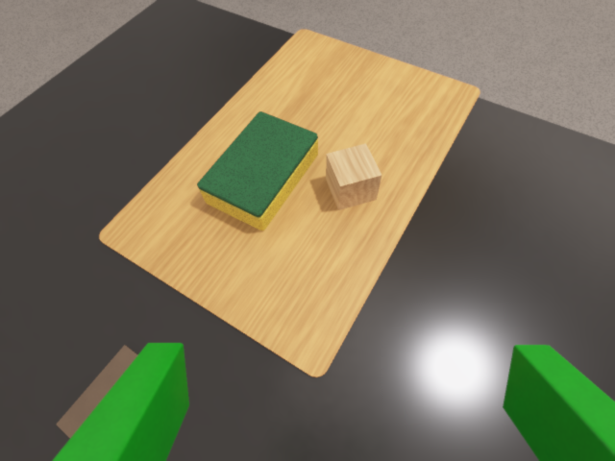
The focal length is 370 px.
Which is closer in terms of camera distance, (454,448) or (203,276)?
(454,448)

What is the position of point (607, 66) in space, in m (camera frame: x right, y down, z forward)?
(1.060, -0.578, 1.323)

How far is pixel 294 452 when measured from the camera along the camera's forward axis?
0.845ft

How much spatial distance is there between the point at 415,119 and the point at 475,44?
4.164 feet

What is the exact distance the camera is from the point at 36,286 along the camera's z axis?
32.5cm

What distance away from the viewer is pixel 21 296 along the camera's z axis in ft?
1.054

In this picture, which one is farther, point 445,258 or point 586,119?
point 586,119

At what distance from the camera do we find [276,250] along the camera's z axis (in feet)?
1.086

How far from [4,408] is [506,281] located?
1.321 ft

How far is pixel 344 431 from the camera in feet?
0.862

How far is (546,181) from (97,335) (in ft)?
1.393

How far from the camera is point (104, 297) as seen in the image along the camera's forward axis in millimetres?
318

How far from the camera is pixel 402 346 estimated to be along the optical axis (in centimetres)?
29.0

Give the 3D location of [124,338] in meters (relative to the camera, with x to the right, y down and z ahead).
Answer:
(-0.147, 0.087, 0.300)

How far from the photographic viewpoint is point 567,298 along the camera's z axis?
30.4 cm

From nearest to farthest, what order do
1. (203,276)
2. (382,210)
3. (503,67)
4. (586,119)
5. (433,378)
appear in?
(433,378) → (203,276) → (382,210) → (586,119) → (503,67)

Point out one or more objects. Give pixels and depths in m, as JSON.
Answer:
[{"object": "sponge", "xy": [259, 169], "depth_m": 0.338}, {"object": "block", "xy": [353, 176], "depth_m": 0.321}]

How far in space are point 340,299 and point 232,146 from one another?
0.568ft
